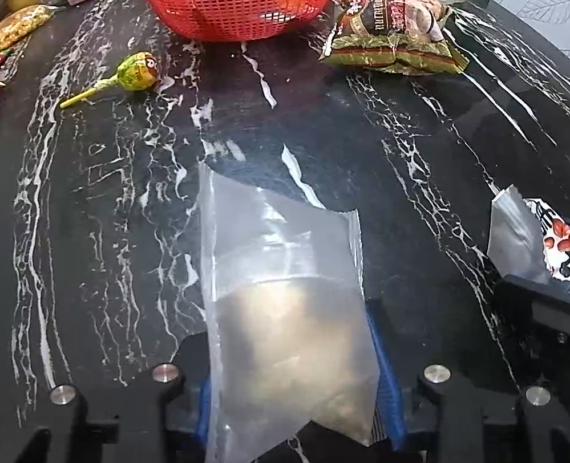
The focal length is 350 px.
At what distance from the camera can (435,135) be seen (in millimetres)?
180

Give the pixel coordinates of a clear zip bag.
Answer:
(285, 305)

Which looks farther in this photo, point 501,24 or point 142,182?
point 501,24

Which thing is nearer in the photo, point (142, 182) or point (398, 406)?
point (398, 406)

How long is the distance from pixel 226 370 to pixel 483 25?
1.262 feet

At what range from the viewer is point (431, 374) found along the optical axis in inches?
2.98

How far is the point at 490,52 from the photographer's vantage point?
24.3 centimetres

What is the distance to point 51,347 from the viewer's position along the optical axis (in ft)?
0.393

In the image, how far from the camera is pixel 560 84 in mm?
226

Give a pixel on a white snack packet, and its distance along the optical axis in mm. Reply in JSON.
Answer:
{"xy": [558, 251], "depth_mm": 104}

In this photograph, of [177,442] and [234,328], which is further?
[234,328]

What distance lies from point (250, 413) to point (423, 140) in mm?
162

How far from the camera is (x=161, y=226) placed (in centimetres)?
15.1

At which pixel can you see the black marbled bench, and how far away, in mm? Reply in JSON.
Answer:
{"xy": [99, 231], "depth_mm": 150}

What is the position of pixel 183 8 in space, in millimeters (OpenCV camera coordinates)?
(-69, -147, 192)

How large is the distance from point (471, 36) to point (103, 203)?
327 millimetres

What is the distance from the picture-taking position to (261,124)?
18.5cm

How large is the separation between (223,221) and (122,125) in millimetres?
134

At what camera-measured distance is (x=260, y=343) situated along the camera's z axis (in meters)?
0.087

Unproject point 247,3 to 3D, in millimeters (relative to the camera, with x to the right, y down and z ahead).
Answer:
(-25, -143, 185)
